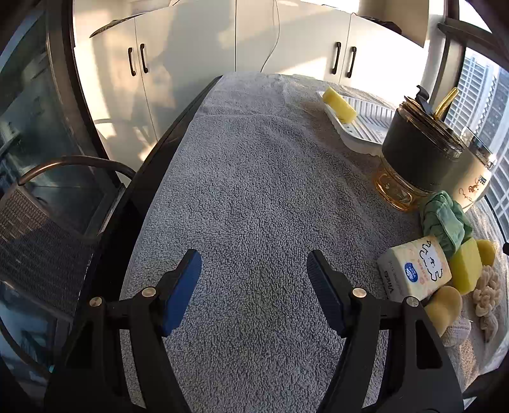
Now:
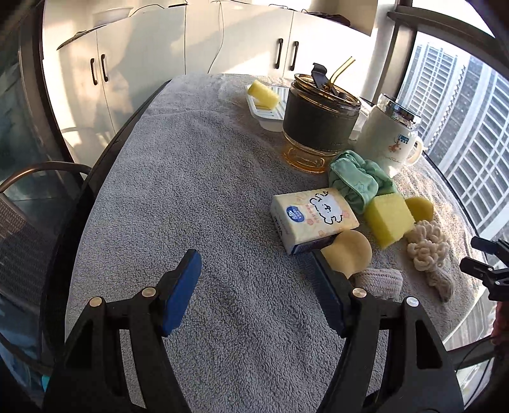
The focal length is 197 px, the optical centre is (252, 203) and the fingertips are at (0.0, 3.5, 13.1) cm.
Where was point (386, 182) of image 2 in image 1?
[467, 226]
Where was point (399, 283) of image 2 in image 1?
[468, 333]
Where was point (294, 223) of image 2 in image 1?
[411, 283]
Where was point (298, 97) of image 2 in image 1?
[409, 124]
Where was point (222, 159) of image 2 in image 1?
[314, 187]
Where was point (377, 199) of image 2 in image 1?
[463, 247]
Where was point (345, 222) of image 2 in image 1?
[444, 277]
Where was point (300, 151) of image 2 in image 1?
[394, 184]
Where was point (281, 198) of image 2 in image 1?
[397, 252]
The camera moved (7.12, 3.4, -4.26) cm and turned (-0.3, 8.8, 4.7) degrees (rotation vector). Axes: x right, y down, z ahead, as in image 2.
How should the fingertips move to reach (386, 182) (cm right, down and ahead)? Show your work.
Match in image 1: (467, 226)
Lens distortion: too large to triangulate
Estimated depth ≈ 20.4 cm
Right of the camera ≈ 16.6 cm
Down from the camera ≈ -2.6 cm
Offset = (right, down, depth) − fingertips = (16.6, -2.6, 20.4) − (0.0, 3.5, 13.1) = (16.6, -6.1, 7.3) cm
Between the fingers? no
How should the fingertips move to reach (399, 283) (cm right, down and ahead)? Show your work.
Match in image 1: (468, 333)
Lens distortion: too large to triangulate
Estimated depth ≈ 13.6 cm
Right of the camera ≈ 13.9 cm
Down from the camera ≈ 7.6 cm
Offset = (right, down, depth) − fingertips = (13.9, 7.6, 13.6) − (0.0, 3.5, 13.1) = (13.9, 4.1, 0.5) cm
Between the fingers? no
